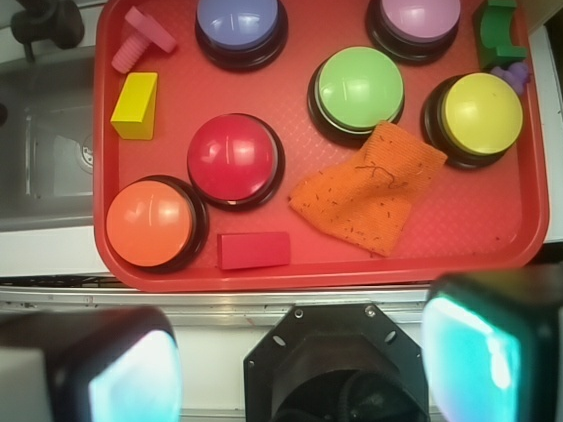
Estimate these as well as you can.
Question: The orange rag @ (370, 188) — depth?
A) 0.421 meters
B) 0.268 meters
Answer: B

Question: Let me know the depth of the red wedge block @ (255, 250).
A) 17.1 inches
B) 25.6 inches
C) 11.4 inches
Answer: C

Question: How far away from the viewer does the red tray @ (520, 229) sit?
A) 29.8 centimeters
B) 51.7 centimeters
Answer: A

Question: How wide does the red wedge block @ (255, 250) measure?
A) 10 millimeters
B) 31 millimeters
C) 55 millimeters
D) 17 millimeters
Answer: B

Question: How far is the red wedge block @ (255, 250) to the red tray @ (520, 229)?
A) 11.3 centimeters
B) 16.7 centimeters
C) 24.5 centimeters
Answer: C

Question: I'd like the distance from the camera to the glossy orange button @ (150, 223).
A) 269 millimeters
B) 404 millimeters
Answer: A

